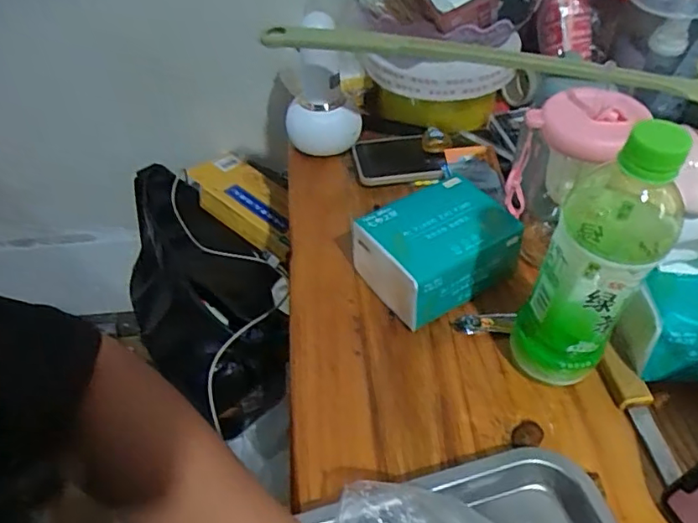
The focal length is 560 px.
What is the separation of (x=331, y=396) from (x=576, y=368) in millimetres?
186

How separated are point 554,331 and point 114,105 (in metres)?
0.731

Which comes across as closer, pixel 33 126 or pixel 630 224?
pixel 630 224

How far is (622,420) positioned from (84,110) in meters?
0.840

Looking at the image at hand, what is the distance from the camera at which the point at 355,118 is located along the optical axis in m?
0.630

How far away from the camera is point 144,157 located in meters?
0.914

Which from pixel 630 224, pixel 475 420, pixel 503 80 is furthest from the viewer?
pixel 503 80

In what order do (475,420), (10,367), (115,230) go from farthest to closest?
(115,230)
(475,420)
(10,367)

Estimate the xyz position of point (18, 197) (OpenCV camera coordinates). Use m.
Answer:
(-0.573, -0.111, 0.968)

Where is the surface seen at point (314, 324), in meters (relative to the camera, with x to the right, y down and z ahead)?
(-0.031, 0.056, 0.490)

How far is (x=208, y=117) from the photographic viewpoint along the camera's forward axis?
0.838 metres

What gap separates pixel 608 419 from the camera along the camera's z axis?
411 millimetres

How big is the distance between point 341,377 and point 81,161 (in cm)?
70.2

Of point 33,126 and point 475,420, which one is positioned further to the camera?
point 33,126

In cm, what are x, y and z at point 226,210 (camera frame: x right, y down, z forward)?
(-18.4, -7.6, 83.6)

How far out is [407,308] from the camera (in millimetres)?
463

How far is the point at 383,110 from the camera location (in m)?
0.695

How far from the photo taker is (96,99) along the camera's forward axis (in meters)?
0.844

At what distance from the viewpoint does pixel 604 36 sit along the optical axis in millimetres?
589

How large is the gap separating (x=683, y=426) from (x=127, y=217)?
0.888 metres

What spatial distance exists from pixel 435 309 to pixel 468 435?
4.24 inches

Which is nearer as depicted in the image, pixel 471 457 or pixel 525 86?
pixel 471 457

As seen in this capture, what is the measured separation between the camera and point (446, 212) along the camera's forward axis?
1.576 ft
